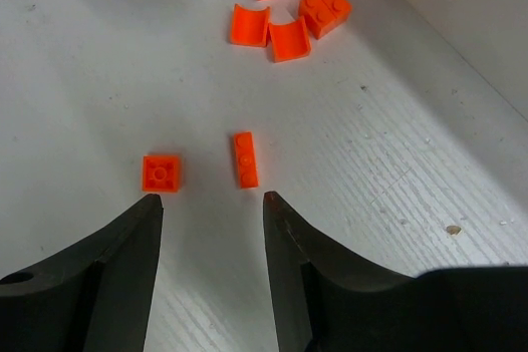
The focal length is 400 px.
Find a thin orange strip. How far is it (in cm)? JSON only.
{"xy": [246, 157], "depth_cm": 16.8}
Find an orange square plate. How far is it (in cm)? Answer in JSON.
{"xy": [162, 173], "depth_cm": 17.7}
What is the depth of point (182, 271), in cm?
17.6
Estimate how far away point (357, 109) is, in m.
0.17
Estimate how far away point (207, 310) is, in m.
0.17
